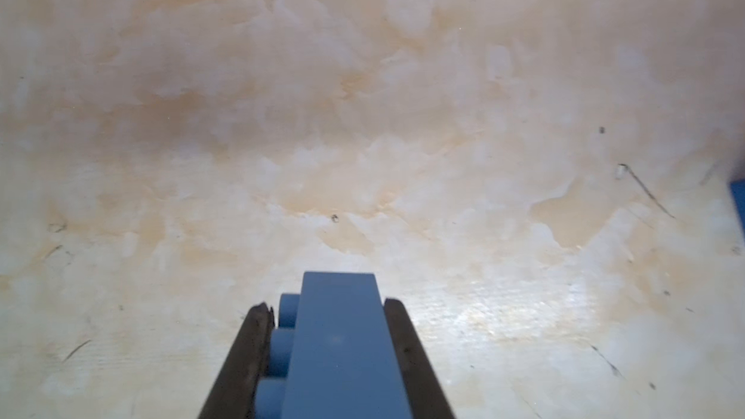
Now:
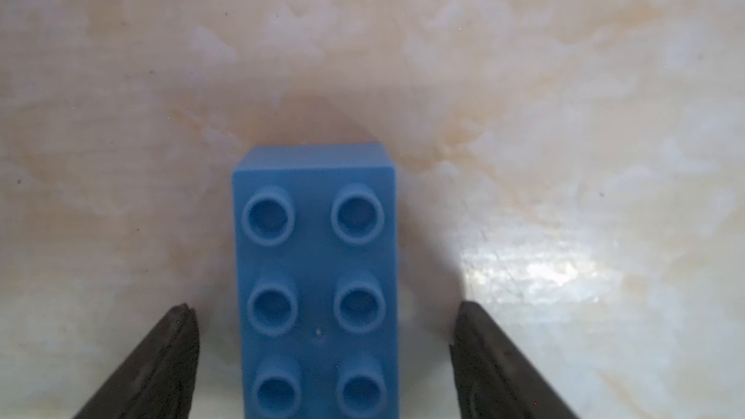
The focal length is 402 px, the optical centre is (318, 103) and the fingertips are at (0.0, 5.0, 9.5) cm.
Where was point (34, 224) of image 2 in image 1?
[185, 257]
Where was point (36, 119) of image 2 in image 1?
[188, 204]
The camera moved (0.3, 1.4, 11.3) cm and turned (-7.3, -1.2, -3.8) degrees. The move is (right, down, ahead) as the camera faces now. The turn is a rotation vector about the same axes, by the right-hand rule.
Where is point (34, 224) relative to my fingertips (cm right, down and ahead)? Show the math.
Match in image 1: (185, 257)
Lens distortion: small
With the camera's turn undone = (185, 257) rotated by (7.3, 1.2, 3.8) degrees = (191, 192)
Disparity in x = 191 - 34 = 157 px
Pixels from centre = 191 - 318 = -127 px
Depth = (focal length × move right - pixels from centre × move ahead) / disparity = (402 × 0.3 - (-127) × 11.3) / 157 = (120.6 - (-1435.1)) / 157 = 1555.7 / 157 = 9.9 cm
Right of the camera ≈ -7.0 cm
Down from the camera ≈ 2.8 cm
From the fingertips = (right, down, depth) - fingertips = (-7.0, 2.8, 9.9) - (0.0, 5.0, 9.5) = (-7.0, -2.2, 0.4) cm
If I closed now, would that point be between the fingertips? no
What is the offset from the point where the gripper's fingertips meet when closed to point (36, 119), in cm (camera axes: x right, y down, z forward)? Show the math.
Match in image 1: (188, 204)
Lens distortion: small
With the camera's turn undone = (188, 204) rotated by (7.3, 1.2, 3.8) degrees = (195, 142)
Disparity in x = 195 - 36 = 159 px
Pixels from centre = 195 - 318 = -123 px
Depth = (focal length × move right - pixels from centre × move ahead) / disparity = (402 × 0.3 - (-123) × 11.3) / 159 = (120.6 - (-1389.9)) / 159 = 1510.5 / 159 = 9.5 cm
Right of the camera = (x - centre x) × depth / focal length = (36 - 318) × 9.5 / 402 = -6.7 cm
Down from the camera = (y - centre y) × depth / focal length = (119 - 103) × 9.5 / 402 = 0.4 cm
From the fingertips = (right, down, depth) - fingertips = (-6.7, 0.4, 9.5) - (0.0, 5.0, 9.5) = (-6.7, -4.6, 0.0) cm
If I closed now, would that point be between the fingertips? no
